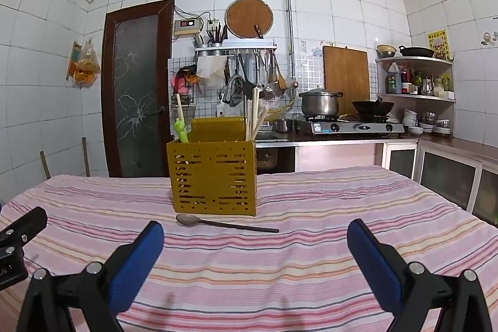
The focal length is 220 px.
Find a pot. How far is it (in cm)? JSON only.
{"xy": [318, 101], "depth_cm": 130.9}
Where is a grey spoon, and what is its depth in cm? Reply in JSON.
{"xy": [185, 219], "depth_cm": 34.1}
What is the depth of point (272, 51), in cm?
156.5
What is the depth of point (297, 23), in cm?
156.7
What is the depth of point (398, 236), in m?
0.259
